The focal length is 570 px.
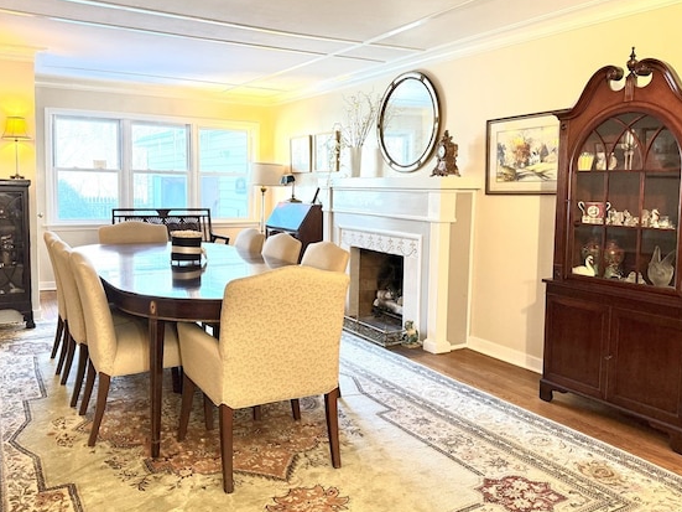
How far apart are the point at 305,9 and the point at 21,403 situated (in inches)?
114

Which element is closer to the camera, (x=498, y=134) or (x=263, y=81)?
(x=498, y=134)

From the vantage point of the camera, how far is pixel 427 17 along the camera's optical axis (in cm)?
377

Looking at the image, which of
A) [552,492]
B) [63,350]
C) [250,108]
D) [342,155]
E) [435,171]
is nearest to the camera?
[552,492]

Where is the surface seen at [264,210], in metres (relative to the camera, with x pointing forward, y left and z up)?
(7.58, 1.02, 0.61)

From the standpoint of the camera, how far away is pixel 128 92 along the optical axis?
6.61 metres

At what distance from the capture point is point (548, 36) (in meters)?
3.84

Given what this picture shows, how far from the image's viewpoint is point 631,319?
3066 millimetres

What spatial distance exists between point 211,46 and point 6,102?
1878mm

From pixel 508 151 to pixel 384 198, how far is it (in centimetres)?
113

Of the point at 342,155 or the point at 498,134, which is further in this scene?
the point at 342,155

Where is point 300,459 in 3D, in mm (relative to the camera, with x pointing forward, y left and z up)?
(2658, 189, -932)

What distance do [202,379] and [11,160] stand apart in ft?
11.8

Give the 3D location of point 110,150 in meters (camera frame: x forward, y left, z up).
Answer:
(6.74, 2.76, 1.26)

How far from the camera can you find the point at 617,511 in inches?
90.9

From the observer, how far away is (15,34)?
4280 millimetres

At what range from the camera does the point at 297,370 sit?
2.47 metres

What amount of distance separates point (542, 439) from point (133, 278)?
7.31ft

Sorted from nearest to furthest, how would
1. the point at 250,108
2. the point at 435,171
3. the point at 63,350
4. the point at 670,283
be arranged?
the point at 670,283 → the point at 63,350 → the point at 435,171 → the point at 250,108

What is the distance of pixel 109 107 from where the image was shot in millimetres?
6559

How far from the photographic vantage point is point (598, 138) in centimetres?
324

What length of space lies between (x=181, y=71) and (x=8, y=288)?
2620 millimetres

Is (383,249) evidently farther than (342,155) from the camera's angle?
No
